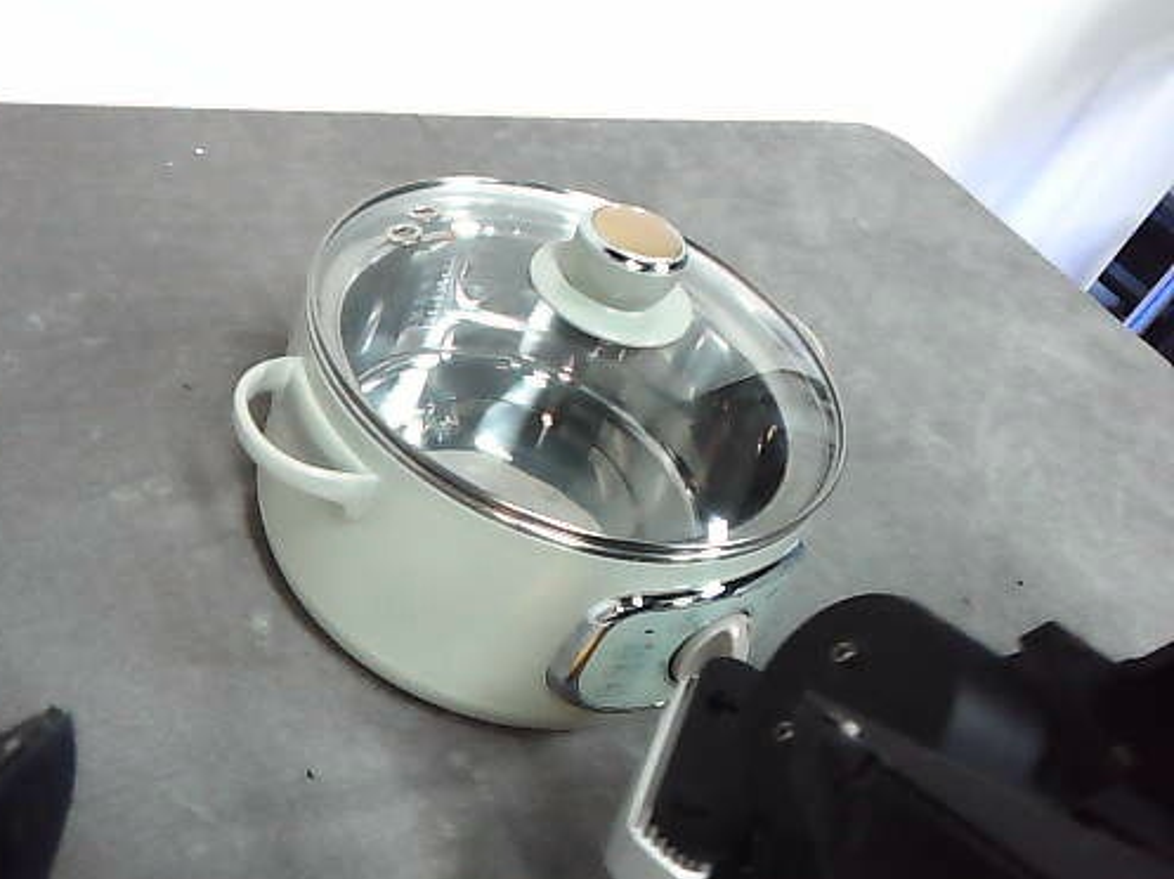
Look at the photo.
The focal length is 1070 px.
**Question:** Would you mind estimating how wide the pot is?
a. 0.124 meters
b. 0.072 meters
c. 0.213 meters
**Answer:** c.

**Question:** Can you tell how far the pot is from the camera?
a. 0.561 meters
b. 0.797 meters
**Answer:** a.

